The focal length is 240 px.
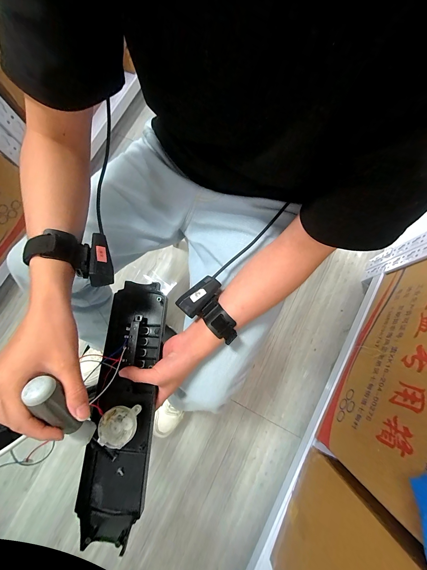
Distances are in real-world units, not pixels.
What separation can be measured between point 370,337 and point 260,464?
574 millimetres

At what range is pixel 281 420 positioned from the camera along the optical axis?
2.867ft

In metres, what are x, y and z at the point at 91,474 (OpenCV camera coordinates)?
(-0.174, 0.270, 0.341)

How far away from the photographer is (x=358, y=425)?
0.569 m

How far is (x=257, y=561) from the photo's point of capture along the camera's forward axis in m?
0.665

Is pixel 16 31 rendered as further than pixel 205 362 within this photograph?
No

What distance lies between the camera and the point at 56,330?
0.243 meters

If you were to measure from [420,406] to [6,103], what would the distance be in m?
1.211

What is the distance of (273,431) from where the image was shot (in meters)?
0.865

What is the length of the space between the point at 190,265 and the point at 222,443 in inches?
28.42

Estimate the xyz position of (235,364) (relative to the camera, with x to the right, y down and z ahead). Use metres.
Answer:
(0.035, 0.129, 0.388)

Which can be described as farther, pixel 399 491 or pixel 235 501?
pixel 235 501

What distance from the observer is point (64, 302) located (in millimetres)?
256

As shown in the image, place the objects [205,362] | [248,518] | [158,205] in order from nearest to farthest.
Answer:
1. [205,362]
2. [158,205]
3. [248,518]

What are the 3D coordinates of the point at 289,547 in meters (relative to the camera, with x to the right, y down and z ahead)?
(0.192, 0.662, 0.607)

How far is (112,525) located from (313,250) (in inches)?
18.16

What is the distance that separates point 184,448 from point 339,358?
0.633 m

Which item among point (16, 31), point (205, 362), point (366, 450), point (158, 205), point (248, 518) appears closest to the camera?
point (16, 31)

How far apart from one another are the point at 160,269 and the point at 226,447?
27.80 inches

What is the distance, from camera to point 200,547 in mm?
807

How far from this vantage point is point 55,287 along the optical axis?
25.5 centimetres

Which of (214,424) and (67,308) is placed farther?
(214,424)

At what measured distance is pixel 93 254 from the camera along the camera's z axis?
1.008 ft
